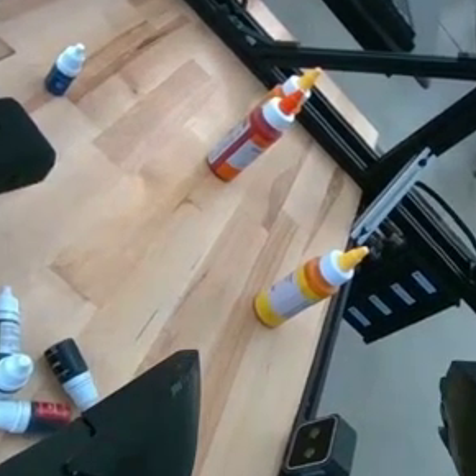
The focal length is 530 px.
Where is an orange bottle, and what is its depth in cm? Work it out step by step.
Pixel: (258, 132)
Endpoints: (213, 172), (300, 92)
Span in pixels = √((300 − 213)² + (172 − 92)²) = 118 px
True span ≈ 11.2 cm
Distance from the camera = focal length × true span / span in pixels = 530 × 11.2 / 118 = 50.3 cm
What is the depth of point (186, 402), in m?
0.093
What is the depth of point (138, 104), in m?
0.490
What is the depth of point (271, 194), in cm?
57.6
